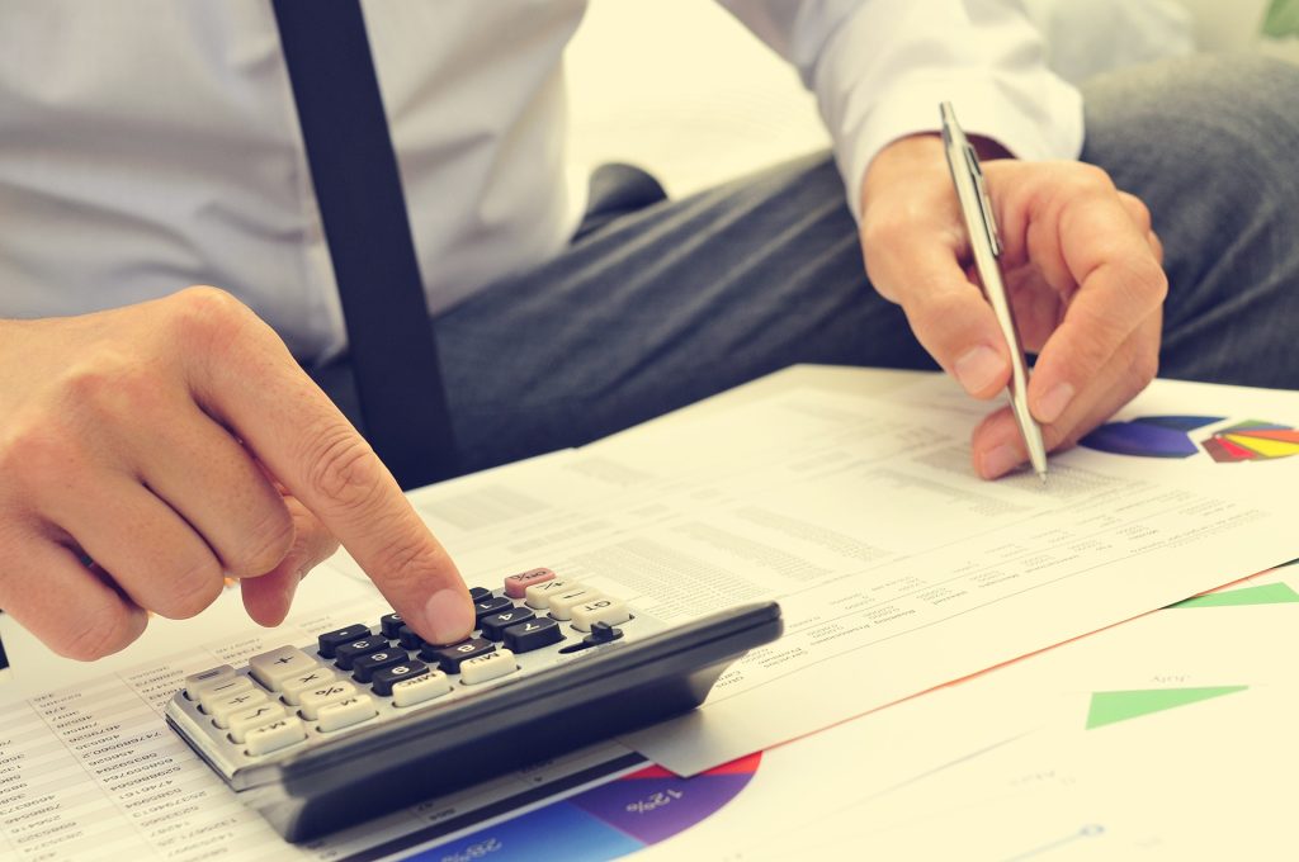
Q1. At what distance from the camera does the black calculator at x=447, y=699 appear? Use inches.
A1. 18.1

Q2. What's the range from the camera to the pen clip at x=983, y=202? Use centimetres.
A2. 62.5

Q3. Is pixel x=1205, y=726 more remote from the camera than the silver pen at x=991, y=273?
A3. no

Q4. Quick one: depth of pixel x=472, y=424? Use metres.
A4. 0.772

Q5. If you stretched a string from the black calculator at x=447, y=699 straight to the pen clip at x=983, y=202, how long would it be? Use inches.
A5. 10.4

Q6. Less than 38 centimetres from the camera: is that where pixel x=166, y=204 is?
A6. no

